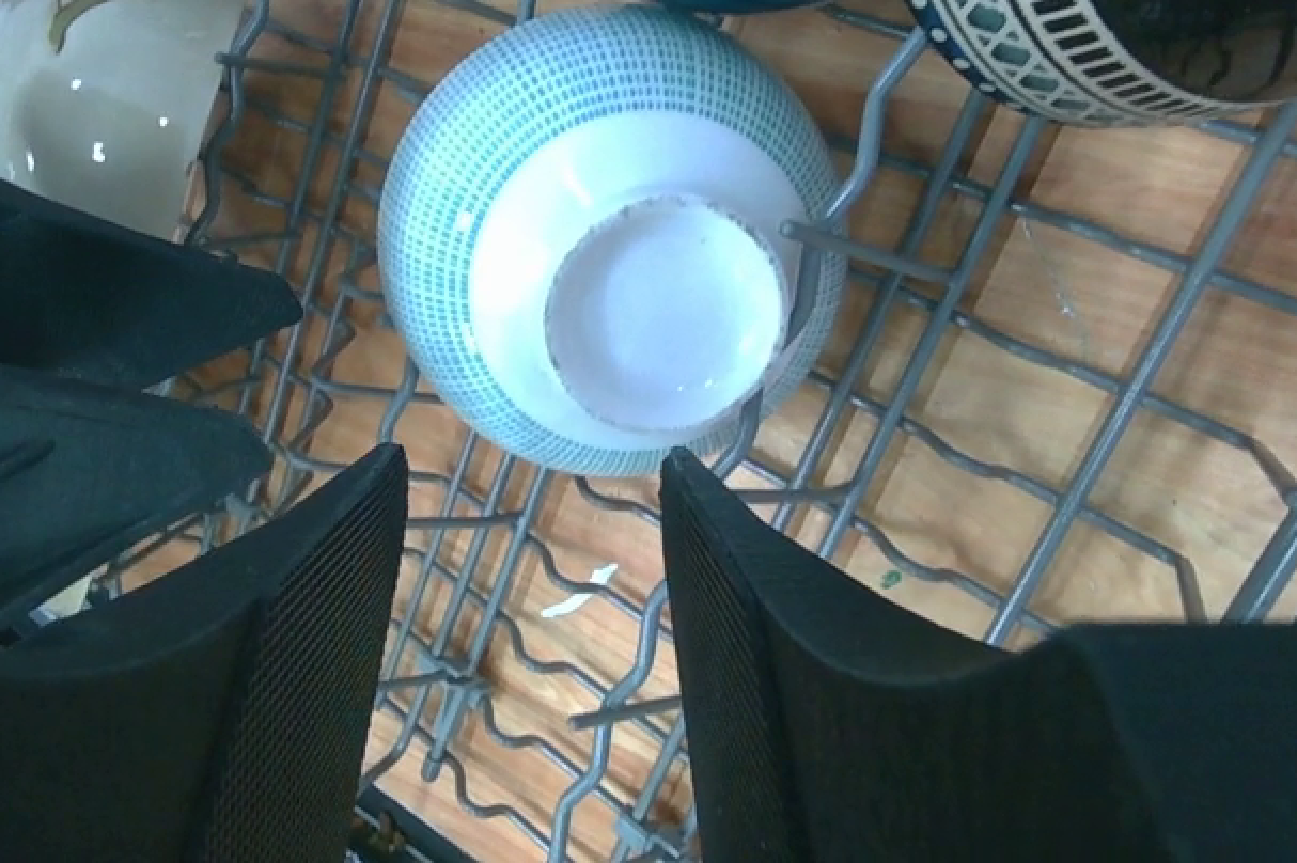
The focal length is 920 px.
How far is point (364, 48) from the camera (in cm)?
31.7
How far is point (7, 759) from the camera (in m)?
0.05
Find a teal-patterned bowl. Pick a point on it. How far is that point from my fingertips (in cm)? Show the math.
Where the fingertips would meet: pixel (531, 466), depth ≈ 14.9 cm
Teal-patterned bowl: pixel (612, 159), depth ≈ 17.2 cm
Ahead = object depth - fingertip depth = 17.2 - 14.9 = 2.3 cm
Right of the fingertips ≈ 1.4 cm
Down from the fingertips ≈ -5.4 cm
Total distance = √(ahead² + right² + down²) = √(2.3² + 1.4² + (-5.4)²) = 6.0 cm
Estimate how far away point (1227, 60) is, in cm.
13.6
